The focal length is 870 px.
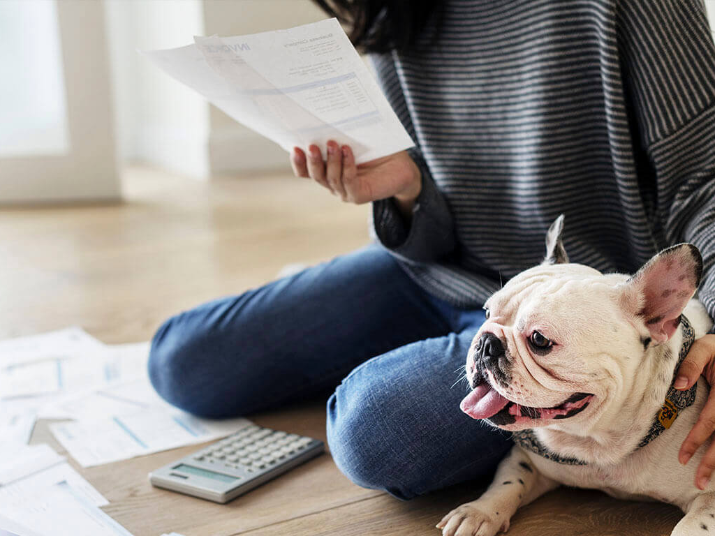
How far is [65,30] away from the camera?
3080mm

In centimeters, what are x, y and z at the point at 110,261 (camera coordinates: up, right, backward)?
(2, -71, -252)

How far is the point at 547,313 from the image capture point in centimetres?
88

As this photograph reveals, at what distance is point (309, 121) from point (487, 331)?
15.6 inches

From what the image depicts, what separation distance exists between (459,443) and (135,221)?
2.14 m

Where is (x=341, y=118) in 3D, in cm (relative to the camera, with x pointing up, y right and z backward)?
(19, -2, -112)

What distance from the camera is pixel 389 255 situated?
1465 mm

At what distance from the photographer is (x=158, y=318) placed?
2025 mm

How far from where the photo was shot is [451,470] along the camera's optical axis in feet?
3.70

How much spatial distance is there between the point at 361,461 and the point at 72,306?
4.05ft

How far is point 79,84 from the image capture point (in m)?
3.14

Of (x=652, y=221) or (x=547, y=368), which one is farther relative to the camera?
(x=652, y=221)

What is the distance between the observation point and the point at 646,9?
1.12m

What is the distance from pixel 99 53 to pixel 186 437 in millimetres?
2088

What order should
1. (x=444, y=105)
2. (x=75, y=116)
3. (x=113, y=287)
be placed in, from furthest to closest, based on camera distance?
1. (x=75, y=116)
2. (x=113, y=287)
3. (x=444, y=105)

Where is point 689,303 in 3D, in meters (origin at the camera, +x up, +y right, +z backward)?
(-0.04, 0.42, -1.07)

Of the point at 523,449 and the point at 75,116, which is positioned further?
the point at 75,116

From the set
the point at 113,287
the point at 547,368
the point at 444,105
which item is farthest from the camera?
the point at 113,287

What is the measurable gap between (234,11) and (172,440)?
8.56 ft

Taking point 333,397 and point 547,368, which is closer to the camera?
point 547,368

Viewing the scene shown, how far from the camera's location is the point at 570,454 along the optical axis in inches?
40.0

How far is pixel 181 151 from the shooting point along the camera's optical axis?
404 centimetres

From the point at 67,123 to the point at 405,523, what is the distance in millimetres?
2490
